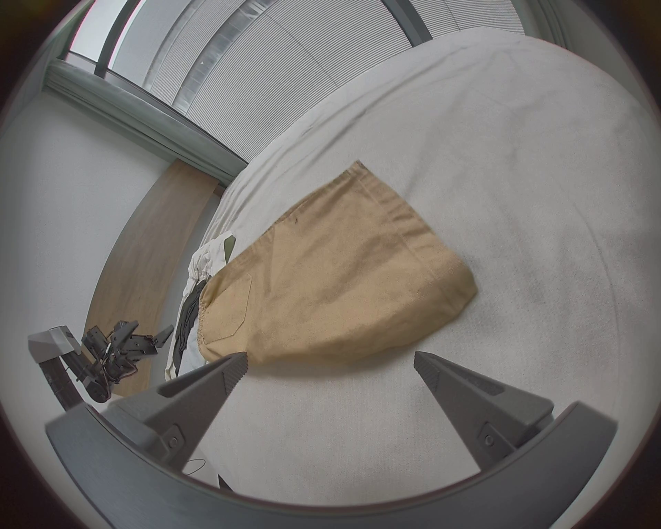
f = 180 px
(1) How far does the spot at (399, 366) lie from the point of view of this shot?
Solution: It's roughly 12.1 cm from the lens.
(2) How far does the spot at (444, 362) lie from the point of view of this shot?
Solution: It's roughly 7.0 cm from the lens.
(3) How far does the spot at (332, 236) lie from the point of view of this shot?
Solution: It's roughly 20.5 cm from the lens.
(4) How far does the spot at (396, 265) lie from the point of view of this shot?
Solution: It's roughly 14.0 cm from the lens.
(5) How far does the spot at (302, 341) lie from the point of view of this shot?
Solution: It's roughly 14.7 cm from the lens.
(6) How far does the spot at (362, 230) lie from the point of view of this shot?
Solution: It's roughly 18.0 cm from the lens.
